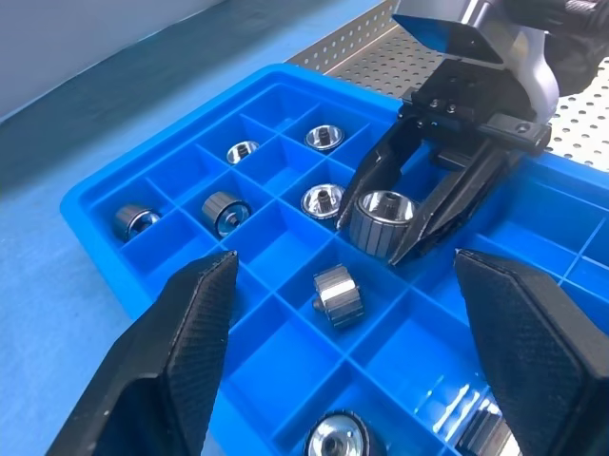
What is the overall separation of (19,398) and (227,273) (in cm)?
24.8

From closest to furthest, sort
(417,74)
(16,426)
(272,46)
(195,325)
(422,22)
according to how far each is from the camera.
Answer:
1. (195,325)
2. (422,22)
3. (16,426)
4. (417,74)
5. (272,46)

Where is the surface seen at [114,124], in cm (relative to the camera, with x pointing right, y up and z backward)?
(-23.2, 13.5, -45.2)

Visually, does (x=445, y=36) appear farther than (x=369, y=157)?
No

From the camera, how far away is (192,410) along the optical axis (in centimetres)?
6.9

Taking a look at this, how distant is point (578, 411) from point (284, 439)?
0.458 ft

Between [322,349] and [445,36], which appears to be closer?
[445,36]

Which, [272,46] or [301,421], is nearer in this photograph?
[301,421]

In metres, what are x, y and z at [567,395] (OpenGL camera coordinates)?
(0.043, -0.027, -0.060)

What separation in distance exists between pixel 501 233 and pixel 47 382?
318 mm

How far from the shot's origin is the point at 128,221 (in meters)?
0.278

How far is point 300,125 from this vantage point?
314mm

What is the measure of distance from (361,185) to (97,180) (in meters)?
0.200

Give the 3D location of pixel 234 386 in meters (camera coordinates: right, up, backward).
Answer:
(-0.038, -0.085, -0.207)

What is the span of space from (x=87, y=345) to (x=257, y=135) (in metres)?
0.211

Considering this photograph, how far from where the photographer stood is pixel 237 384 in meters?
0.210

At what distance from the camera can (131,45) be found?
562 mm

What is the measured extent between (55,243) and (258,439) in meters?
0.285

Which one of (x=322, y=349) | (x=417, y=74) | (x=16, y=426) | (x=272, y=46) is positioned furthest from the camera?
(x=272, y=46)

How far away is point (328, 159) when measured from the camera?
0.895 feet

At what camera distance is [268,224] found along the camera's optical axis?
267 mm

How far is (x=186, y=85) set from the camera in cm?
47.9

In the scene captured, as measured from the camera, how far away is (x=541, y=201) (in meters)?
0.217
